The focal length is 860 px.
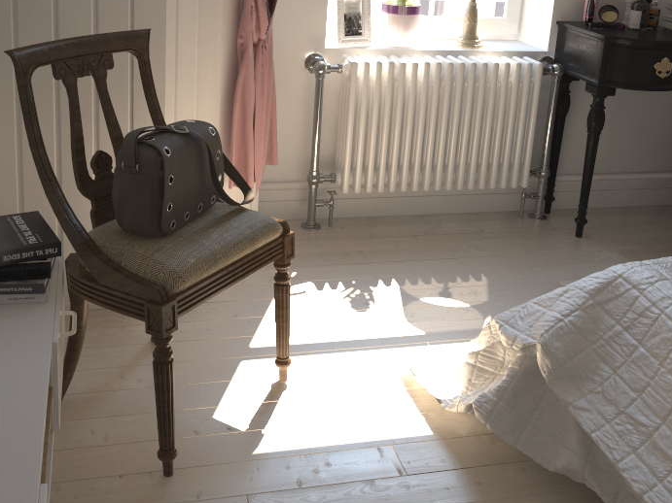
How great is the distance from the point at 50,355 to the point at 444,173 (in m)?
2.12

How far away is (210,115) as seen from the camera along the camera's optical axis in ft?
8.83

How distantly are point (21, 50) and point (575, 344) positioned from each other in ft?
4.59

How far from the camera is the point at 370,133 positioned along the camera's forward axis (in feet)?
10.6

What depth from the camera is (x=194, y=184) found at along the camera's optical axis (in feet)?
6.70

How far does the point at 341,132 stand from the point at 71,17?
1.24 meters

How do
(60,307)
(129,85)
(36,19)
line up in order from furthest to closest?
(129,85) > (36,19) > (60,307)

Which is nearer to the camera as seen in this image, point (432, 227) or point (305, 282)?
point (305, 282)

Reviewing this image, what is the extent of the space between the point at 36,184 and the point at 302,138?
3.79 feet

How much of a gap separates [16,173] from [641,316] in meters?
1.71

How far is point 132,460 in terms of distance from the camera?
204 cm

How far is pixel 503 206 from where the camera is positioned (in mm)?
3685

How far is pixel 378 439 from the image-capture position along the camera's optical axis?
218cm

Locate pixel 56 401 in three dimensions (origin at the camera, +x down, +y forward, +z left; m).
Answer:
(0.28, 1.69, 0.53)

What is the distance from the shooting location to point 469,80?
3247 mm

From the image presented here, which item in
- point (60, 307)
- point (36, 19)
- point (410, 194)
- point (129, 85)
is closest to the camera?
point (60, 307)

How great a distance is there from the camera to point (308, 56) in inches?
126

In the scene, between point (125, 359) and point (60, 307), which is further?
point (125, 359)

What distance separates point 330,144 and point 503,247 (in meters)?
0.78

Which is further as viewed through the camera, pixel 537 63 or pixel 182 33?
pixel 537 63

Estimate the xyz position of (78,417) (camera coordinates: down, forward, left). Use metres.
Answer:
(0.40, 2.17, 0.63)

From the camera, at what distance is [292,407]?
7.47 feet

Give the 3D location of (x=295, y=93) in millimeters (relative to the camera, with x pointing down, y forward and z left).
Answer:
(-604, 3250, 157)
